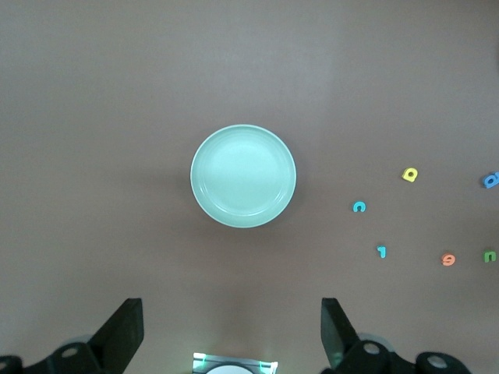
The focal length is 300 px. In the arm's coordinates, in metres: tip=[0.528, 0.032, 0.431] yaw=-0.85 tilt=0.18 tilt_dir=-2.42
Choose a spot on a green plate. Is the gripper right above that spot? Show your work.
Green plate: at (243, 175)
Where the gripper would land: (246, 162)
Error right in the picture: about -0.005 m
Error up in the picture: about -0.026 m
Picture right, in the arm's axes = (cos(yaw), sin(yaw)) = (cos(-0.85), sin(-0.85)) = (0.660, -0.751)
Picture up, in the arm's axes = (-sin(yaw), cos(yaw)) = (0.751, 0.660)
Move = error right * picture right + error up * picture up = -0.005 * (0.660, -0.751) + (-0.026) * (0.751, 0.660) = (-0.023, -0.013) m
New position = tip + move = (0.528, 0.032) + (-0.023, -0.013) = (0.505, 0.019) m
Distance to move = sqrt((-0.023)^2 + (-0.013)^2) = 0.026 m
Lined up (within 0.02 m)? 0.026 >= 0.02, so no
